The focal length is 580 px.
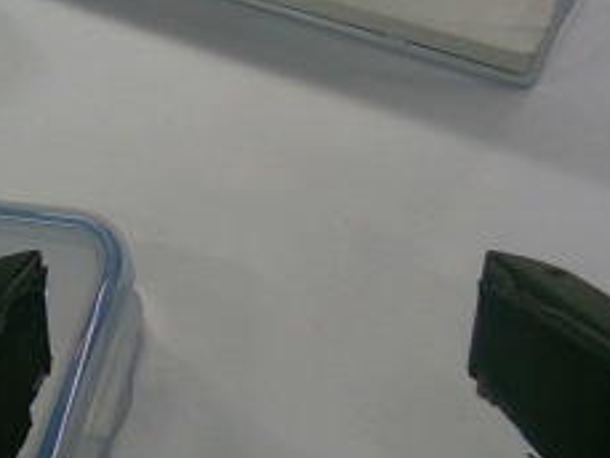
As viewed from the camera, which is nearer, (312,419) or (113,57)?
(312,419)

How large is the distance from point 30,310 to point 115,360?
6.6 centimetres

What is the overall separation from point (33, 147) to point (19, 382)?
19.5cm

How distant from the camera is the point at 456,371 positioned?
18.8 cm

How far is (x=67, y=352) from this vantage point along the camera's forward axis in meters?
0.135

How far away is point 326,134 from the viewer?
24.6 cm

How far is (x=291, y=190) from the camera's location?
0.752 ft

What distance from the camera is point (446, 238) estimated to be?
21.6cm

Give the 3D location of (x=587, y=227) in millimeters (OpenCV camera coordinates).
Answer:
(96, 0, 219)

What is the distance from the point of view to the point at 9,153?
244 millimetres

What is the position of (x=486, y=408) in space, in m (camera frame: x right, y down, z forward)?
(0.053, 0.054, 0.182)

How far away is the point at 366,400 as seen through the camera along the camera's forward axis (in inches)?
7.18

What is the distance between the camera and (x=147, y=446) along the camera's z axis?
0.173 metres

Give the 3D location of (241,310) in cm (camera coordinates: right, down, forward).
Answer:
(-2.3, 2.8, 20.0)

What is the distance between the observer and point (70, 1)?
306 mm

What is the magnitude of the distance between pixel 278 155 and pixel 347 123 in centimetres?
3.3

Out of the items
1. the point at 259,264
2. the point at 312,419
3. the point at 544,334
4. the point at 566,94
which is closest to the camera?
the point at 544,334

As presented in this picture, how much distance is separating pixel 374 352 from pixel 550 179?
0.097 metres

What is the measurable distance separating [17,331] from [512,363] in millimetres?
72

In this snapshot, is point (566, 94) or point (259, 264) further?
point (566, 94)

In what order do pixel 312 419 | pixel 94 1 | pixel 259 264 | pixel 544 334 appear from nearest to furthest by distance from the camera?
1. pixel 544 334
2. pixel 312 419
3. pixel 259 264
4. pixel 94 1

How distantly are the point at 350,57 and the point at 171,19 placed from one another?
0.094m
